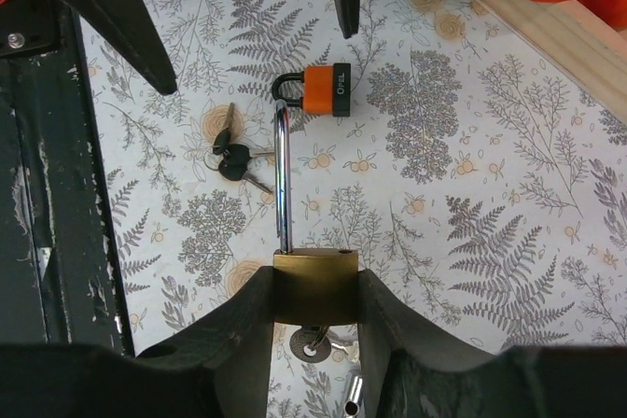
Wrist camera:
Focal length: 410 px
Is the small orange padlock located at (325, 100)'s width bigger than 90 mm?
No

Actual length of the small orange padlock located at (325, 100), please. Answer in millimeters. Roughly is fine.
About 73 mm

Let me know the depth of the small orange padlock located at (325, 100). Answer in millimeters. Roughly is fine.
About 357 mm

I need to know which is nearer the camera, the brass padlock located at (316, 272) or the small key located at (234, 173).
The brass padlock

